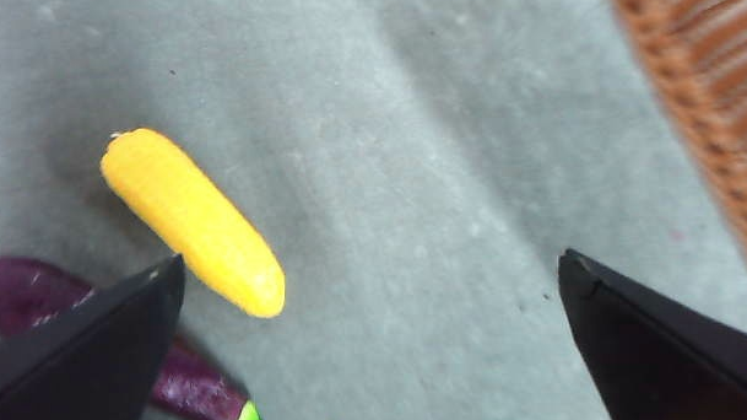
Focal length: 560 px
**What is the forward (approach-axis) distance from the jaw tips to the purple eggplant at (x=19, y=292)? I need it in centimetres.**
Approx. 11.5 cm.

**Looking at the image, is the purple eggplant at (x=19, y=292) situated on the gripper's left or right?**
Left.

